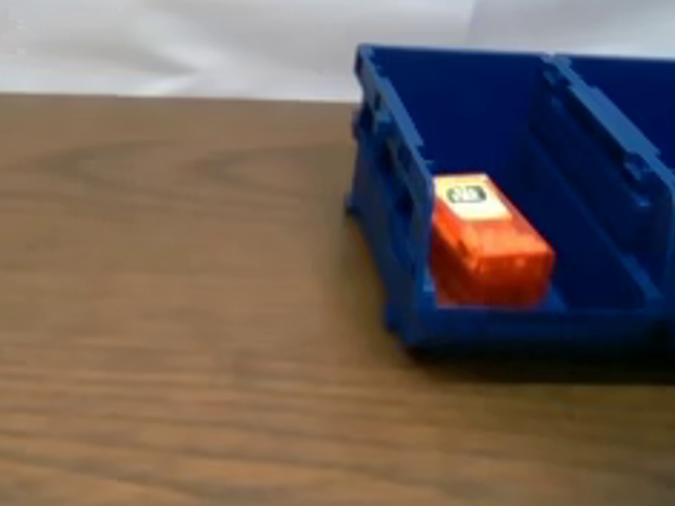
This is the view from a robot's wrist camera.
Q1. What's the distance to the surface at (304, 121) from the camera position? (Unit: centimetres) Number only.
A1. 59.1

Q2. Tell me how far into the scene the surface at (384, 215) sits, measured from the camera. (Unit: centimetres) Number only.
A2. 42.0

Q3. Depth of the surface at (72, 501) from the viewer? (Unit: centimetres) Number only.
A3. 30.1

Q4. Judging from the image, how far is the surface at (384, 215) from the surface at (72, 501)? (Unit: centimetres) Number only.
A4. 19.0

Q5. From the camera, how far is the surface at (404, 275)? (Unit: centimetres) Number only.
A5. 38.3

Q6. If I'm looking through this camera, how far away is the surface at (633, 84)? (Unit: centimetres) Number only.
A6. 51.1

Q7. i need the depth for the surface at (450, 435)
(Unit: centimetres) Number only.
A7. 35.8

